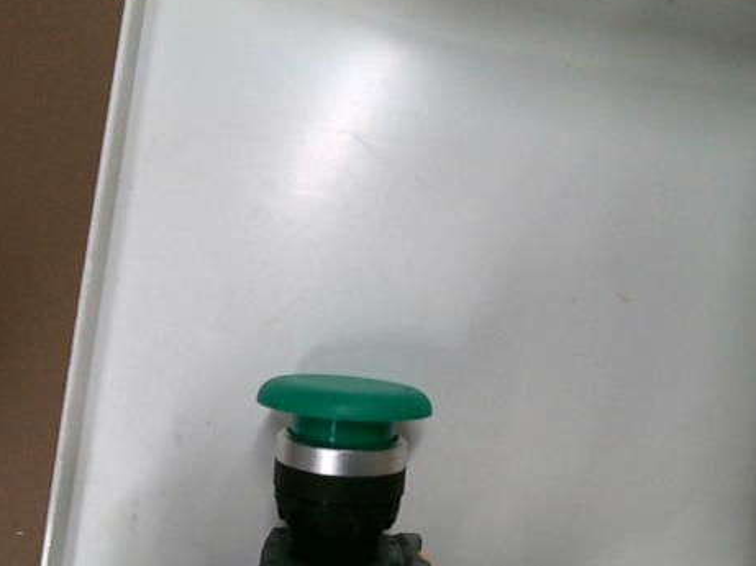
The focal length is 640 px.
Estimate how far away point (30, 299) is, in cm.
23.9
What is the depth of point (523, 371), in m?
0.162
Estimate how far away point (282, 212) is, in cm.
15.9
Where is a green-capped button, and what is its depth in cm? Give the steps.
Pixel: (341, 412)
Edge pixels: (267, 406), (419, 418)
Span in the image = √((419 − 267)² + (418 − 406)²) = 152 px
Real span ≈ 3.1 cm
Depth = focal length × real span ÷ span in the image = 640 × 3.1 ÷ 152 = 13.1 cm
